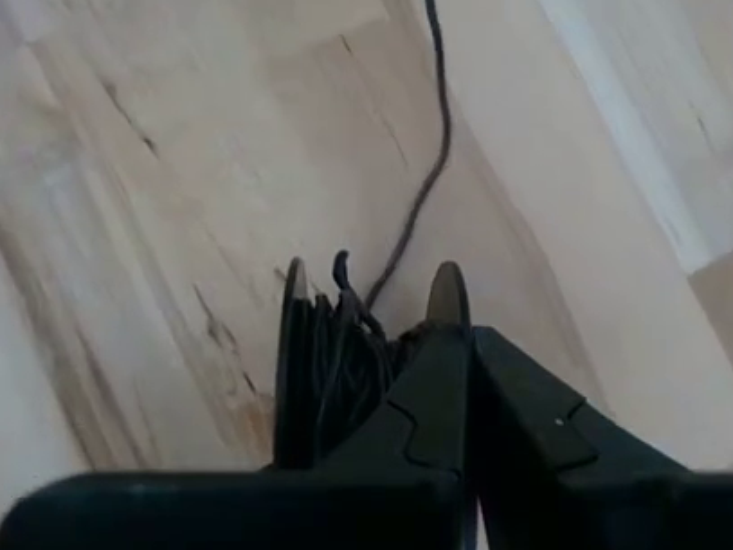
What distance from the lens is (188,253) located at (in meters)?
0.16

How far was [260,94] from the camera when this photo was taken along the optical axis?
16.2 cm

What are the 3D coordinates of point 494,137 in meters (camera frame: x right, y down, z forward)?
(0.037, -0.040, 0.164)

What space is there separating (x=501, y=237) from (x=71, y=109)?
0.12m

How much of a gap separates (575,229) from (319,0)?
0.10m

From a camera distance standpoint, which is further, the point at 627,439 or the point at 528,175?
the point at 528,175

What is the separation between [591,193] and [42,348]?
6.07 inches

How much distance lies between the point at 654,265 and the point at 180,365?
0.442 ft

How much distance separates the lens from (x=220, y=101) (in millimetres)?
162

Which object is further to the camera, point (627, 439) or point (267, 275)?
point (267, 275)

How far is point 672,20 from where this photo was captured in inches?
6.65

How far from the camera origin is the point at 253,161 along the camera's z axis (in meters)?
0.16

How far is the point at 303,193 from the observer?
0.16 m

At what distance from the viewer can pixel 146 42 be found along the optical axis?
0.16 meters

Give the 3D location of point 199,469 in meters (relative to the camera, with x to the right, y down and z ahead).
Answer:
(-0.043, 0.050, 0.154)

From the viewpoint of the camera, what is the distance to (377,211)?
0.528 feet

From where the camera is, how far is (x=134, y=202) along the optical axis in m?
0.16

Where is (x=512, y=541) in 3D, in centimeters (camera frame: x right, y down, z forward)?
(1.9, 3.5, 7.7)

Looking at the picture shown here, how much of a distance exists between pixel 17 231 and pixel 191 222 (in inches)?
1.74

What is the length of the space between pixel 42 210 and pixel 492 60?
0.427 ft
